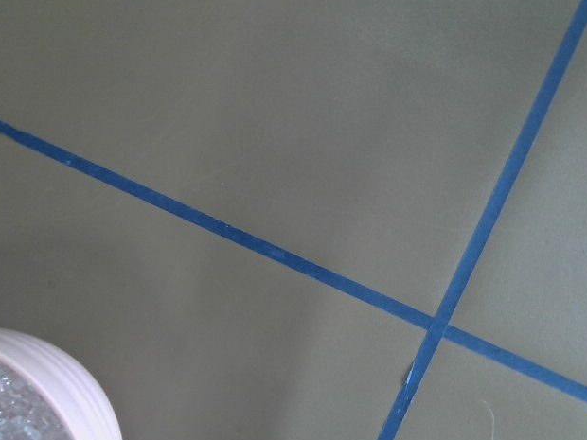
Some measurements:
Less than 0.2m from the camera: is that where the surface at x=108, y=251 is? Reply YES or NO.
NO.
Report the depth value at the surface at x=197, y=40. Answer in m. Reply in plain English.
The distance from the camera to the surface at x=197, y=40 comes out to 0.314m.
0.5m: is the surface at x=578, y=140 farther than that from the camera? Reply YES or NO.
NO.
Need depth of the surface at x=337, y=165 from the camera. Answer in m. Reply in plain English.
The distance from the camera to the surface at x=337, y=165 is 0.305m.
